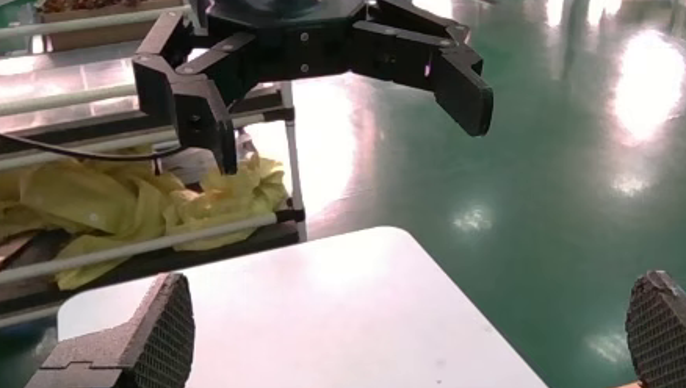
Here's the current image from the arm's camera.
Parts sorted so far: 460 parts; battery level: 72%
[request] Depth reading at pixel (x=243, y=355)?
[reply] 84 cm.
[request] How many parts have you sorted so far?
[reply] I have sorted 460 parts so far.
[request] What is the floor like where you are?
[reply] The floor is green and shiny, with bright lights reflecting off it.
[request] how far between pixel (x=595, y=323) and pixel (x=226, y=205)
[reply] 116 cm.
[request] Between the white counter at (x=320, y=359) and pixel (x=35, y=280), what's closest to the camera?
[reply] The white counter at (x=320, y=359).
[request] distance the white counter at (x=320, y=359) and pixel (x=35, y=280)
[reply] 95 cm.
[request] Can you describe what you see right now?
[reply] I see a white tabletop with rounded corners, black gripper fingers above it and at the lower edges of my view, and a rack holding crumpled yellow material on the left.
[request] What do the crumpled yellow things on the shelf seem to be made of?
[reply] They look like thin plastic or fabric.
